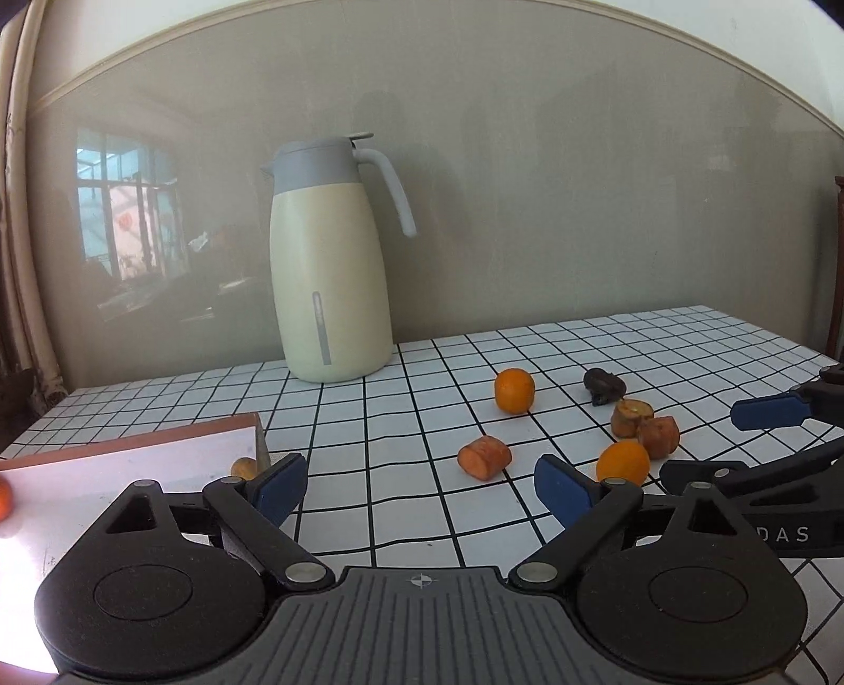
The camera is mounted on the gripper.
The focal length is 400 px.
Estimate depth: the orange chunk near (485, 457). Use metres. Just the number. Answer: 0.246
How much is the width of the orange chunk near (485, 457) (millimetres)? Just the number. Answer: 33
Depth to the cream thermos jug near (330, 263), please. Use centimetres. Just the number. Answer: 39.3
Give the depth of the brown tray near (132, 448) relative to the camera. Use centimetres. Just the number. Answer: 24.5
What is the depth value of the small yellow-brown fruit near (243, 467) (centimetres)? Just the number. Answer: 24.6
